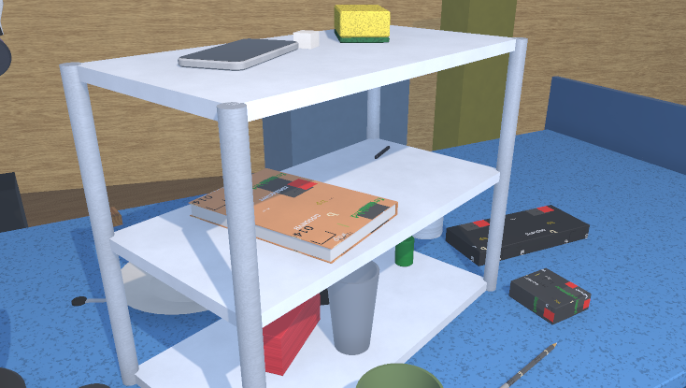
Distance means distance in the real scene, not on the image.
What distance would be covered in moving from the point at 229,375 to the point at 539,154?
41.45 inches

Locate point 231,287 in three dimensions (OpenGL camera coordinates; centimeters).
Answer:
(-10.1, -8.4, -50.8)

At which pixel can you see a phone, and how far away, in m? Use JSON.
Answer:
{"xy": [237, 54], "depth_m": 0.536}

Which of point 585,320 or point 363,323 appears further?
point 585,320

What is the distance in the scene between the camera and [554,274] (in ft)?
2.763

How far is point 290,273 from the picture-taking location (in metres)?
0.530

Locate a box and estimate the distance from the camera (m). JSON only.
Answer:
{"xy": [550, 295], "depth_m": 0.789}

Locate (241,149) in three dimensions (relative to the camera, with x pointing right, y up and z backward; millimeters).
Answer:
(-71, 31, -395)

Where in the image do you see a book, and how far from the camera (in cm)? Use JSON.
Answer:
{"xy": [305, 214], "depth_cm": 60.9}

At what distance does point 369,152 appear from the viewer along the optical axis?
851 mm

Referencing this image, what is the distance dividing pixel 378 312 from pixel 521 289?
215 millimetres

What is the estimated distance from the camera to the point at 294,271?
1.748 feet

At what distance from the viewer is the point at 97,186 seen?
571 millimetres

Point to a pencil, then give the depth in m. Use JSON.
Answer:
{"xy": [526, 368], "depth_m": 0.681}

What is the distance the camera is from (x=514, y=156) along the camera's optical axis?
1422 mm

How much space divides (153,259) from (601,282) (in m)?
0.676

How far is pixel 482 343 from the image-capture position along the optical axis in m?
0.736

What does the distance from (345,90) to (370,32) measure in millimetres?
213

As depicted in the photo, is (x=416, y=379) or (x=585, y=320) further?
(x=585, y=320)

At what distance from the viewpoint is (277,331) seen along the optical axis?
0.650 meters

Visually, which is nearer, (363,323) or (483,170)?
(363,323)
